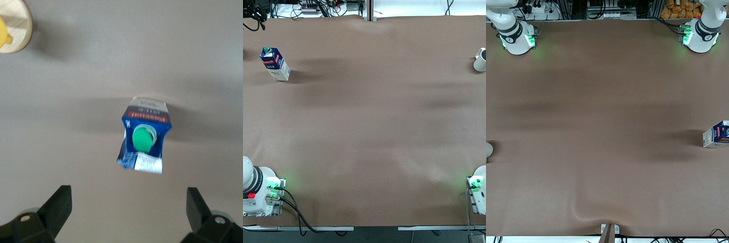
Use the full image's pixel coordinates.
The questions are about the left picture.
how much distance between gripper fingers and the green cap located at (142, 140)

about 4.0in

